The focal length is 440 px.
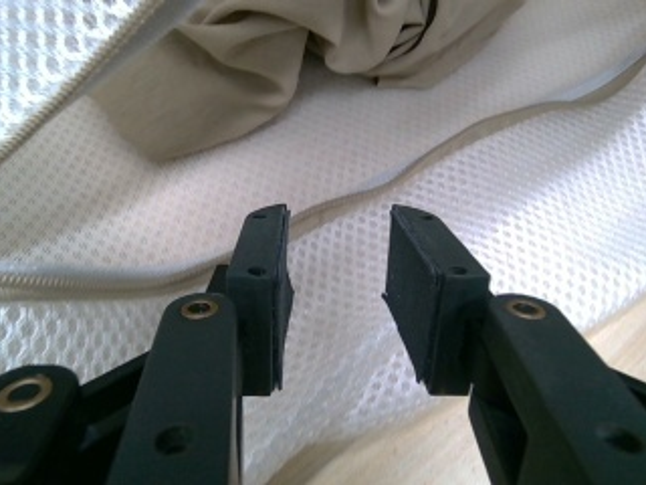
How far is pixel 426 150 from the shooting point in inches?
6.70

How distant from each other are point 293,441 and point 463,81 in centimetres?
15.6

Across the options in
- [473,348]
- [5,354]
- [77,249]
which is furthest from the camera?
[77,249]

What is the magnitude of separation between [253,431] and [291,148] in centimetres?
9.8

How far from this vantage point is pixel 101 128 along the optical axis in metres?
0.155

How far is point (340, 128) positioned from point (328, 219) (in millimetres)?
42

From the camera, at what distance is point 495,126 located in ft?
0.585

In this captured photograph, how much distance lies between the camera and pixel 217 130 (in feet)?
0.518

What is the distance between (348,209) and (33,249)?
103mm

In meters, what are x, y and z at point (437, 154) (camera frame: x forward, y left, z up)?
(0.168, -0.043, 0.034)

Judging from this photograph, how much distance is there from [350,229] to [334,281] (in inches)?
0.80

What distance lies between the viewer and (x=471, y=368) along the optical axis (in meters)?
0.076

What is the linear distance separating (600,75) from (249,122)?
6.20 inches

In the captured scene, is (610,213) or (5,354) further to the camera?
(610,213)

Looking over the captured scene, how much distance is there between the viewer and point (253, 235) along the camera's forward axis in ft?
0.276

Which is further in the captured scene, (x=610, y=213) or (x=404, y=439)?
(x=610, y=213)

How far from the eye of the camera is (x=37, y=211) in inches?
5.54

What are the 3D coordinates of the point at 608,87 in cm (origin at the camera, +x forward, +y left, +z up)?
(19.2, -12.4, 6.7)

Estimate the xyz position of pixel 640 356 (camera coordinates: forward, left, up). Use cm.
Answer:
(14.3, -10.3, -3.7)

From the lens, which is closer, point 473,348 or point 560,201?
point 473,348

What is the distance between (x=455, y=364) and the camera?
0.079 meters

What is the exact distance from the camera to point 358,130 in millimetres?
171

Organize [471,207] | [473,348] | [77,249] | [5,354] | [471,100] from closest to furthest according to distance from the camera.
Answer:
[473,348] → [5,354] → [77,249] → [471,207] → [471,100]
